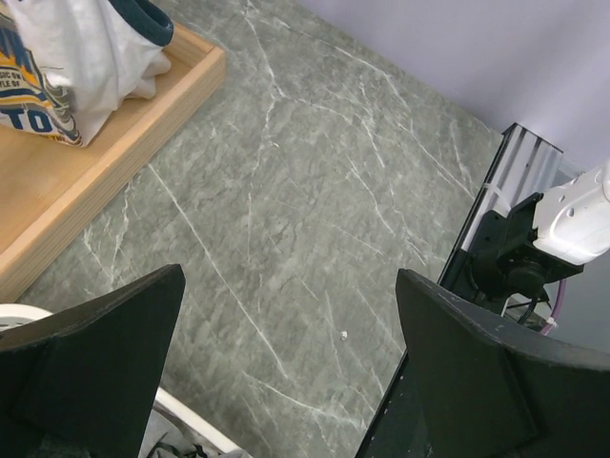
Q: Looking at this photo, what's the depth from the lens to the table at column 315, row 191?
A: 498 millimetres
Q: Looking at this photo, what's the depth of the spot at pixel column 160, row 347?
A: 127 millimetres
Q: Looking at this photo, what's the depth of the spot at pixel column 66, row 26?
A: 275 millimetres
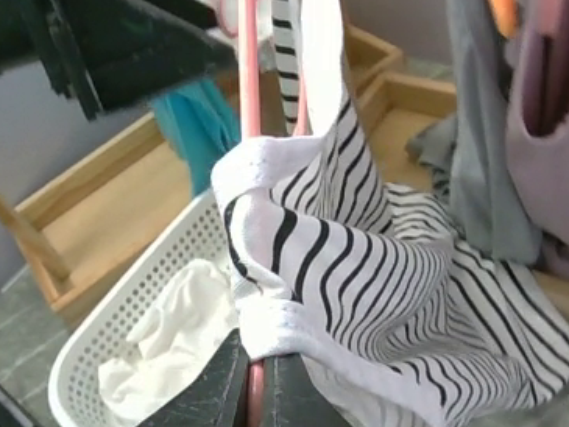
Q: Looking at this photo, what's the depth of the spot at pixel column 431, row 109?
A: 810 millimetres
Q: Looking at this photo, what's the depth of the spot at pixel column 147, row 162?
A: 940 millimetres
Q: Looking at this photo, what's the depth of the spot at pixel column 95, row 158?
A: 912 millimetres
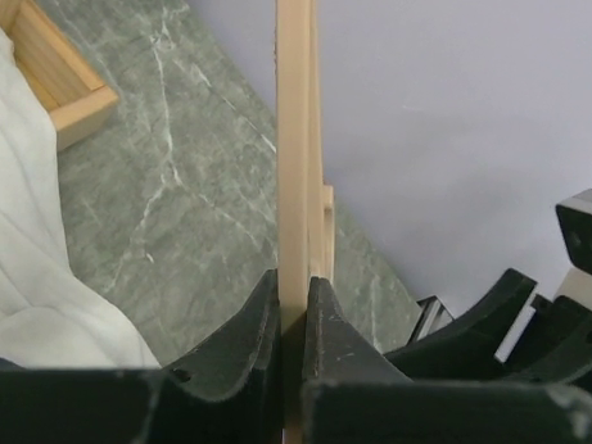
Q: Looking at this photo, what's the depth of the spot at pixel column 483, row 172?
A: 566 millimetres
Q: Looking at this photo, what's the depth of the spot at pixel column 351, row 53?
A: 572 millimetres
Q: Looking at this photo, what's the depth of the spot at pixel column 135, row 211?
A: 455 millimetres
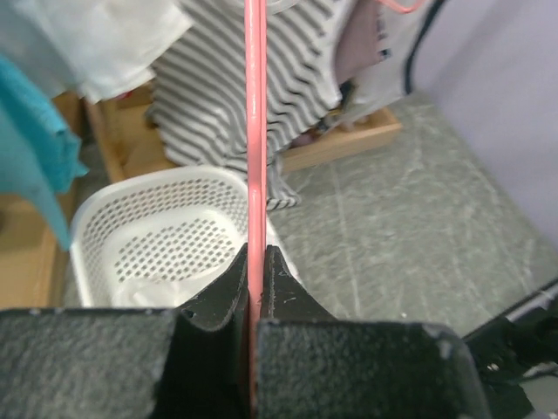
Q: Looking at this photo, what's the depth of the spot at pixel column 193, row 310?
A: 77 millimetres
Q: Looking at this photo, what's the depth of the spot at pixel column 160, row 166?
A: 580 millimetres
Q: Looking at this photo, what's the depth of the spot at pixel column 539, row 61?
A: 687 millimetres
